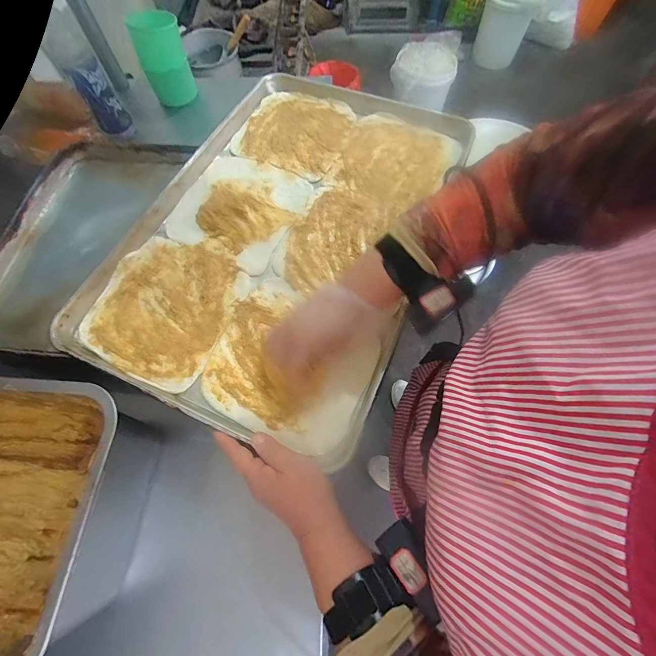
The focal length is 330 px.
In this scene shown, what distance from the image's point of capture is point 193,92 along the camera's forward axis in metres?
0.797

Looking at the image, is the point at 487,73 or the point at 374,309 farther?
the point at 487,73

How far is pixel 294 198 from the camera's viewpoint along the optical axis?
20.21 inches

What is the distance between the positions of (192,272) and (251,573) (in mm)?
401

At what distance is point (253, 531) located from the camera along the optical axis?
434mm

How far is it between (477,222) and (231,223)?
35.3cm

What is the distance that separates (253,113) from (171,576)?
2.395 ft

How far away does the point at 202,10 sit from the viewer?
5.765 feet

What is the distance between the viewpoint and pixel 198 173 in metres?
0.537

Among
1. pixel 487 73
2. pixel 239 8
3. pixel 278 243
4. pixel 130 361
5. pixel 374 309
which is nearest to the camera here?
pixel 374 309

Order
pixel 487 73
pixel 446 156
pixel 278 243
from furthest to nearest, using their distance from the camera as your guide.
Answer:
pixel 487 73
pixel 446 156
pixel 278 243

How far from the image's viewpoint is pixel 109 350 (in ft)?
1.355

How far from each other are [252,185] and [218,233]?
106 mm

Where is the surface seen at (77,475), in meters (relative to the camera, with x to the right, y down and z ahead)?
(-0.329, 0.194, 0.431)

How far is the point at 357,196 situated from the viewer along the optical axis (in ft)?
1.688

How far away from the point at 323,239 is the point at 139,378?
11.93 inches

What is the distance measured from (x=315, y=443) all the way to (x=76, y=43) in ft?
2.725

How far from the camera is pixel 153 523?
442mm

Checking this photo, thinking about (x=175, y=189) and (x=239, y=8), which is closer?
(x=175, y=189)

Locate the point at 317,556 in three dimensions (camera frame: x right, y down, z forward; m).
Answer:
(-0.009, 0.200, 0.287)

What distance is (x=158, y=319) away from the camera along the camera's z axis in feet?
1.417

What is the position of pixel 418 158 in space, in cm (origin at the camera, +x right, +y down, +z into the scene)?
(15.1, -28.2, 54.6)

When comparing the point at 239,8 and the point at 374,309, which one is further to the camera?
the point at 239,8
